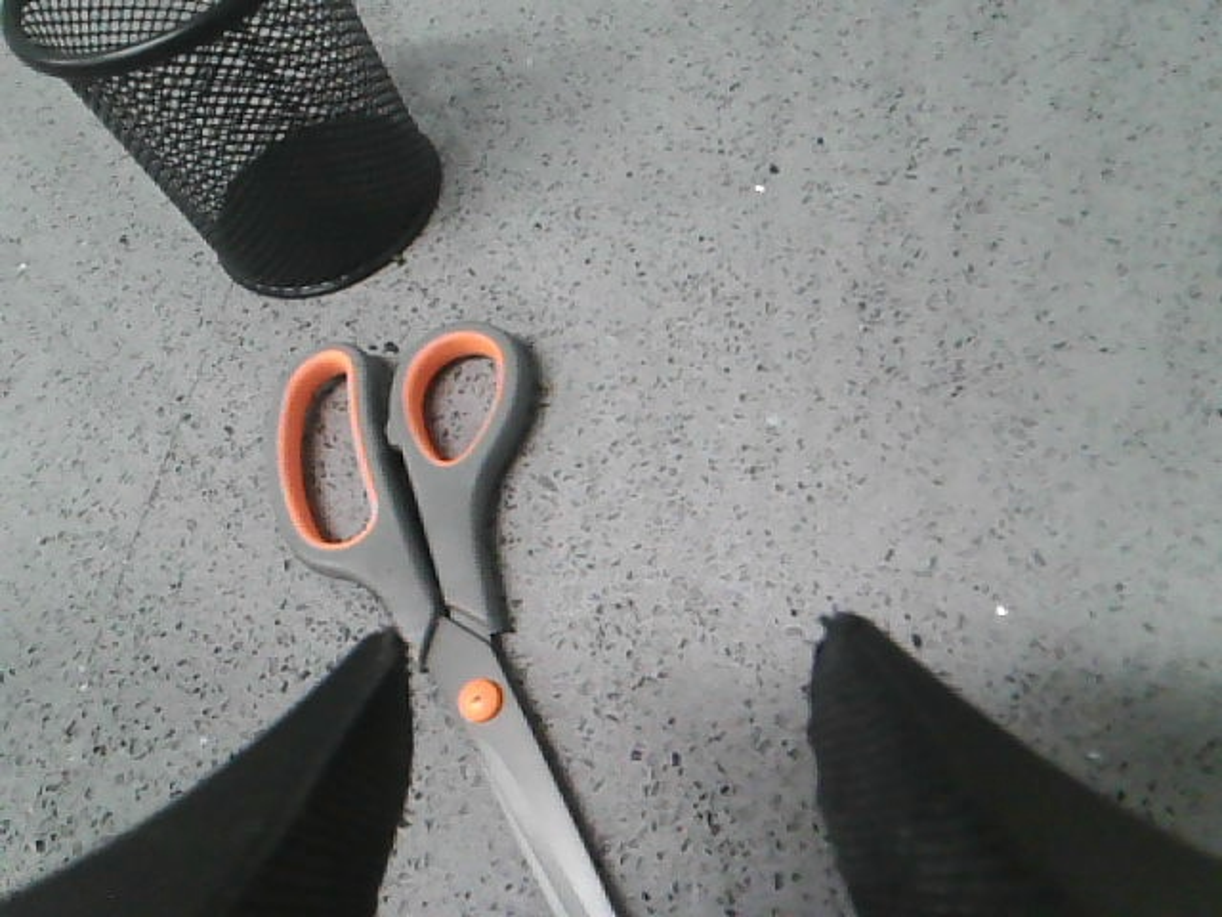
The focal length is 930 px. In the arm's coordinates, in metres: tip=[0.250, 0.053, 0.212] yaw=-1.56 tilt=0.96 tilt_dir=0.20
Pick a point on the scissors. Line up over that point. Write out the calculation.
Scissors: at (422, 553)
Spot straight below the gripper: (752, 834)
Gap right in the image ≈ -0.075 m
Gap up in the image ≈ 0.071 m
Image right, in the arm's axes = (cos(yaw), sin(yaw)) = (cos(-1.56), sin(-1.56)) = (0.011, -1.000)
Image up, in the arm's axes = (-sin(yaw), cos(yaw)) = (1.000, 0.011)
Move = gap right · image right + gap up · image up = -0.075 · (0.011, -1.000) + 0.071 · (1.000, 0.011) = (0.070, 0.076) m
Goal = tip + move = (0.250, 0.053) + (0.070, 0.076) = (0.320, 0.129) m
Length of the move = √(0.070² + 0.076²) = 0.103 m
Already lined up (within 0.02 m)? 0.103 ≥ 0.02, so no
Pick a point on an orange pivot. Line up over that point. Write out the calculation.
Orange pivot: at (482, 698)
Spot straight below the gripper: (752, 834)
Gap right in the image ≈ -0.058 m
Gap up in the image ≈ 0.032 m
Image right, in the arm's axes = (cos(yaw), sin(yaw)) = (cos(-1.56), sin(-1.56)) = (0.011, -1.000)
Image up, in the arm's axes = (-sin(yaw), cos(yaw)) = (1.000, 0.011)
Move = gap right · image right + gap up · image up = -0.058 · (0.011, -1.000) + 0.032 · (1.000, 0.011) = (0.031, 0.058) m
Goal = tip + move = (0.250, 0.053) + (0.031, 0.058) = (0.281, 0.111) m
Length of the move = √(0.031² + 0.058²) = 0.066 m
Already lined up (within 0.02 m)? 0.066 ≥ 0.02, so no
